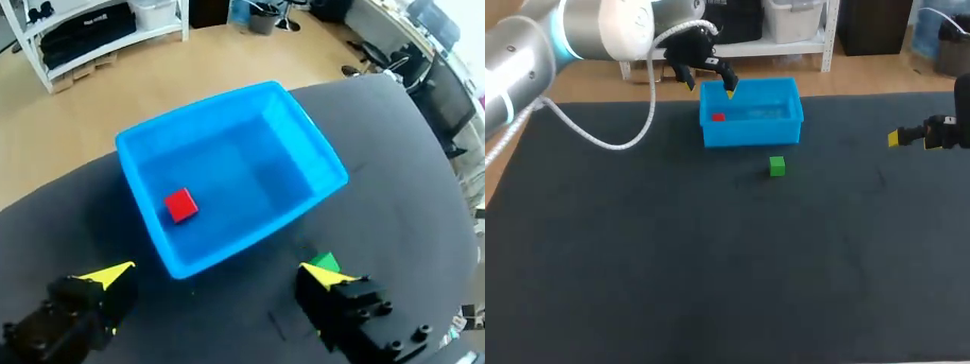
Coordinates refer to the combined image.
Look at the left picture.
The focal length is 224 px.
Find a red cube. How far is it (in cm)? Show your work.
Pixel: (182, 204)
Opposite edges: (173, 192), (187, 218)
Size in the image = √((187 − 173)² + (218 − 192)²) = 30 px
Physical size ≈ 3.3 cm
Distance = focal length × physical size / size in the image = 224 × 3.3 / 30 = 24.6 cm
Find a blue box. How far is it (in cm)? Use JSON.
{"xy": [312, 149], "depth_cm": 26.9}
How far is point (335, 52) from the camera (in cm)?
165.2
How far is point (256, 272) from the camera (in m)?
0.258
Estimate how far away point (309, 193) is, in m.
0.295
